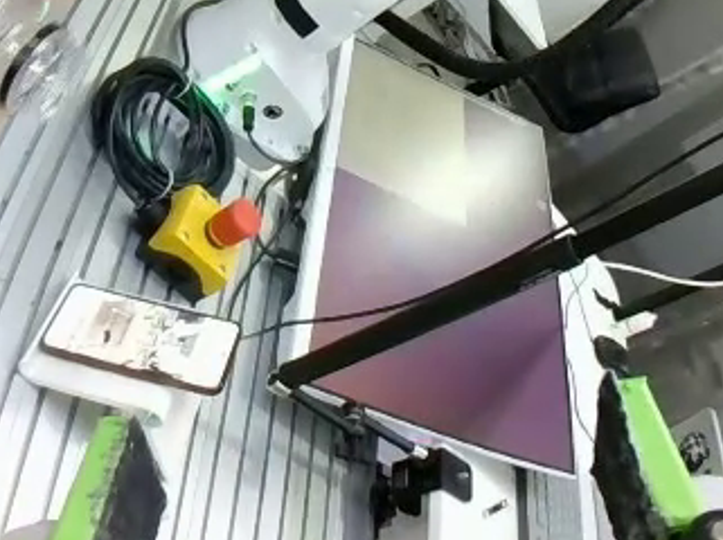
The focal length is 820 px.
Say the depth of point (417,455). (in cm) Roughly 85.2 centimeters from the viewpoint.
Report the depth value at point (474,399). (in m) 0.884 meters.
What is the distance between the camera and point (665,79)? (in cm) Roughly 346.8 centimeters from the viewpoint.
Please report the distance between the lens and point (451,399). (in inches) Roughly 34.1 inches from the viewpoint.
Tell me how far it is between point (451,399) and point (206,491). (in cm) It comes to 29.3 centimeters.
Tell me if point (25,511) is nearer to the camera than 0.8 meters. yes
